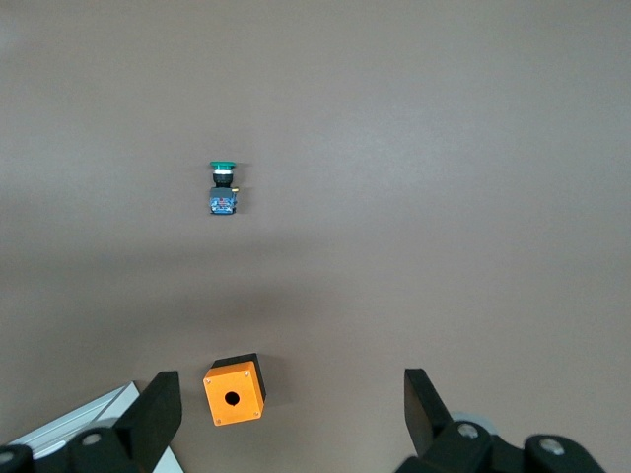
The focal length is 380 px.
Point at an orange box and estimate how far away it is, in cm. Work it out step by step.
Position in the image: (233, 381)
Edges: (228, 358), (241, 420)
Size in the image = √((241 − 228)² + (420 − 358)²) = 63 px
Real size ≈ 9.7 cm
Distance = focal length × real size / size in the image = 380 × 9.7 / 63 = 58.5 cm
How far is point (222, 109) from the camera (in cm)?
57.7
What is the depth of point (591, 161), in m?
0.579
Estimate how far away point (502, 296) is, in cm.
60.8
